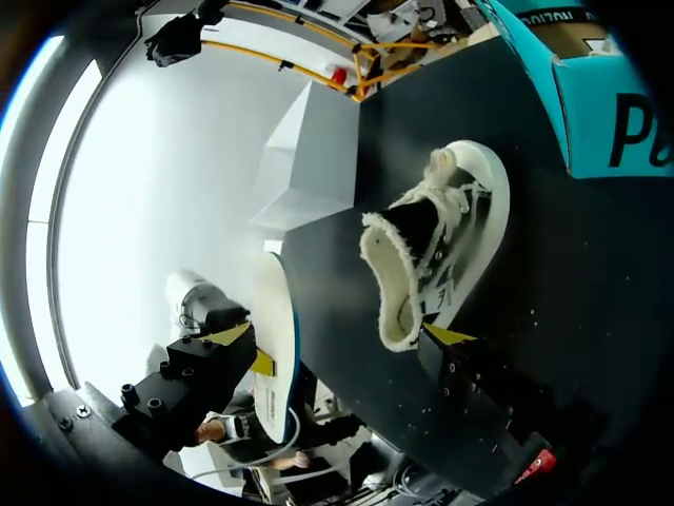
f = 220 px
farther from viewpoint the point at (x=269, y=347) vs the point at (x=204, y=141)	point at (x=204, y=141)
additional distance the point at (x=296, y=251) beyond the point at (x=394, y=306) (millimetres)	402
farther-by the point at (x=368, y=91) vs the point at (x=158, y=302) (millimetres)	520
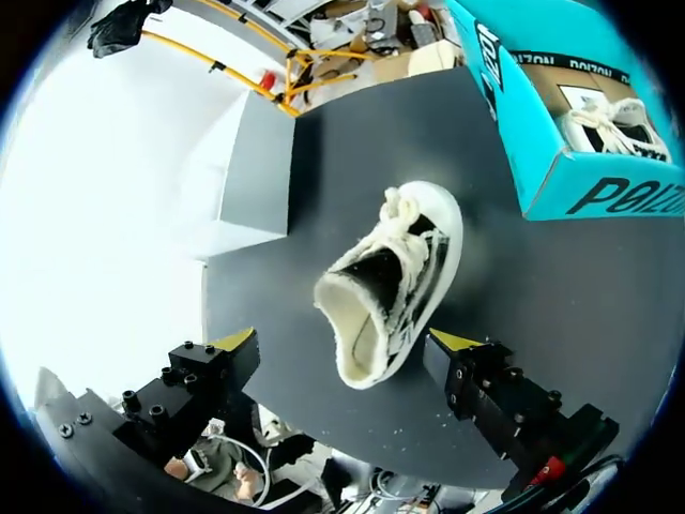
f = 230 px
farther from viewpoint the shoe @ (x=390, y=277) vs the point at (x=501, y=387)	shoe @ (x=390, y=277)
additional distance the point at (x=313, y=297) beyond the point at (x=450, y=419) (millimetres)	151
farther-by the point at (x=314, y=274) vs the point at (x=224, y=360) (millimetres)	291
